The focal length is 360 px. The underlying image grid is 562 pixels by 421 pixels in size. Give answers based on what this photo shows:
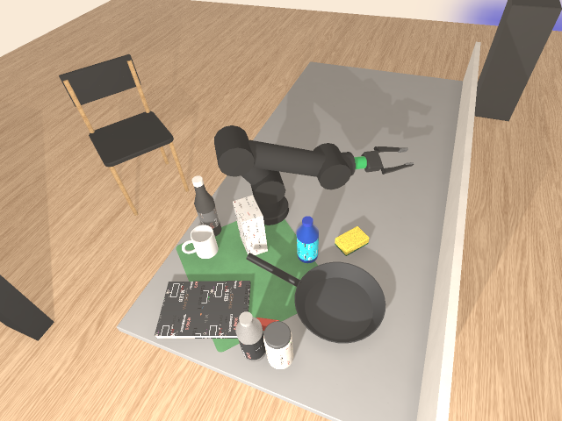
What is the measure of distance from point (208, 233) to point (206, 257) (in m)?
0.07

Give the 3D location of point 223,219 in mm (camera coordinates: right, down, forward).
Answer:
(-197, 32, 1244)

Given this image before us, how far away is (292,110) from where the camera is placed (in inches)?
66.32

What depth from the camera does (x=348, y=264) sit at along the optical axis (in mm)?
1040

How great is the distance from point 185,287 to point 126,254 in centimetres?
137.3

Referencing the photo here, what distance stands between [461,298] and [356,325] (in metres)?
1.24

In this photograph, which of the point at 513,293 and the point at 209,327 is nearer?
the point at 209,327

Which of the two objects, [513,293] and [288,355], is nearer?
[288,355]

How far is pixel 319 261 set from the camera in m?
1.10

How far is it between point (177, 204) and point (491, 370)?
6.684 ft

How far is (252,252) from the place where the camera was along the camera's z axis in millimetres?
1115

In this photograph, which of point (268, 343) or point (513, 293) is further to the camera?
point (513, 293)

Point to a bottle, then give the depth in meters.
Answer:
(205,206), 1.090 meters

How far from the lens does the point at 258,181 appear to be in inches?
43.11

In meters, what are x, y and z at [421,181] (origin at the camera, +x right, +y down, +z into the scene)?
(0.512, -0.104, 1.315)

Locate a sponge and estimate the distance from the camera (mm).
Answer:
[351,240], 1113 mm

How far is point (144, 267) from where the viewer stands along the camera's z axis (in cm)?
217.1

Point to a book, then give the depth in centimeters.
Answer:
(203,309), 99.8 centimeters

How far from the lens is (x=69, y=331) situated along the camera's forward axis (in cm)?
191.4

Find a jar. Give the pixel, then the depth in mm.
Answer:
[278, 345], 797 mm

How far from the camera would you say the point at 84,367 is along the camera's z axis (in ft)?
5.84
